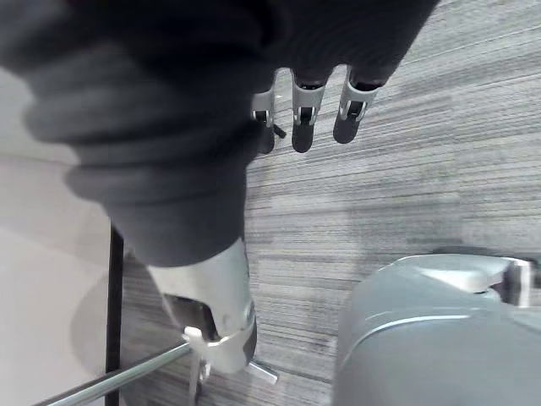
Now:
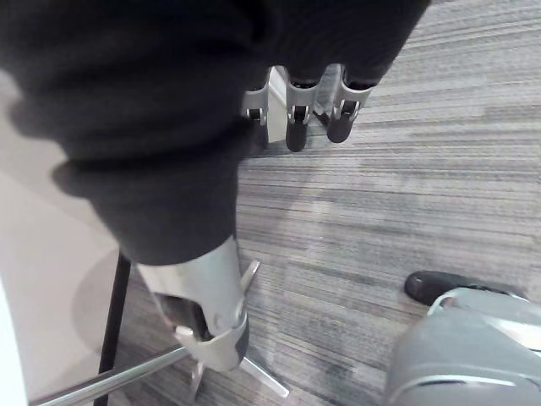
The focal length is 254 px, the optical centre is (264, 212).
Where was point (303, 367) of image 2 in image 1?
[286, 351]
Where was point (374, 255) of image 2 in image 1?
[329, 235]
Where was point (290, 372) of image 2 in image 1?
[275, 359]
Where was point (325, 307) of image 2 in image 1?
[296, 291]
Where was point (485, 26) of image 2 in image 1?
hidden
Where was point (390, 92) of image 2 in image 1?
hidden
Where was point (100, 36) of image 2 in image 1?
on the gripper
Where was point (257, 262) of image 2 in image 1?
hidden
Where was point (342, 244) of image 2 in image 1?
[302, 231]
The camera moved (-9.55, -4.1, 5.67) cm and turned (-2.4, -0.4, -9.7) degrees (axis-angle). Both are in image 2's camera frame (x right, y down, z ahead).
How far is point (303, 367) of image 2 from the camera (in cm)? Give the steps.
Same point in image 1: (286, 351)
Lens distortion: small
With the camera's turn undone = (286, 351) rotated by (2.4, 0.4, 9.7) degrees = (265, 339)
Shift in x = 265 - 303 = -38 px
Pixels from centre = 265 - 264 = 1 px
Depth = (focal length · move right - pixels from centre · move ahead) / shift = (254 · (-9.55) - 1 · 5.67) / (-38) = (-2425.7 - 5.67) / (-38) = -2431.37 / (-38) = 64.0 cm
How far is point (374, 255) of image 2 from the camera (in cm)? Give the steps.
Same point in image 1: (329, 235)
Lens distortion: small
With the camera's turn undone = (329, 235) rotated by (2.4, 0.4, 9.7) degrees = (327, 235)
Shift in x = 327 - 374 = -47 px
Pixels from centre = 327 - 264 = 63 px
Depth = (focal length · move right - pixels from centre · move ahead) / shift = (254 · (-9.55) - 63 · 5.67) / (-47) = (-2425.7 - 357.21) / (-47) = -2782.91 / (-47) = 59.2 cm
